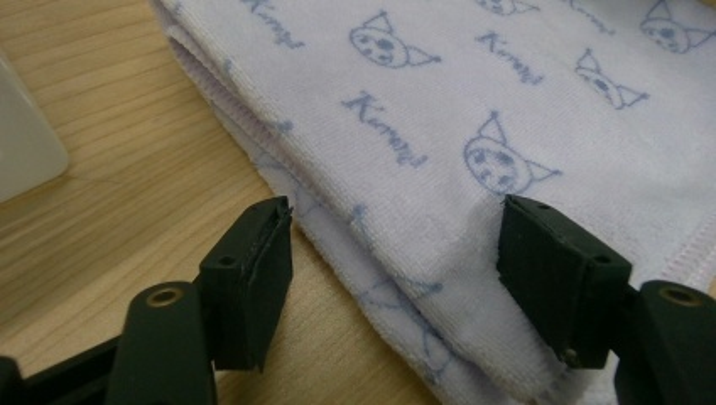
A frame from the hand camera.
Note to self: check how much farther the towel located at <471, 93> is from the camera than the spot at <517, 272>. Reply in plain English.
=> The gap is 3.1 cm.
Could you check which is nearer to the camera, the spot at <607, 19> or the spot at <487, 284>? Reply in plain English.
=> The spot at <487, 284> is nearer.
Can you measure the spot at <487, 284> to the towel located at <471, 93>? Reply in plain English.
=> I get 5.9 cm.
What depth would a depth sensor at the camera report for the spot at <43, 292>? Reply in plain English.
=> Depth: 9.4 cm.
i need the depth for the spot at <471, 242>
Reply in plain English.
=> It's about 8.4 cm away.
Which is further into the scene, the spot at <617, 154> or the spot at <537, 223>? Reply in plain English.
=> I think the spot at <617, 154>.
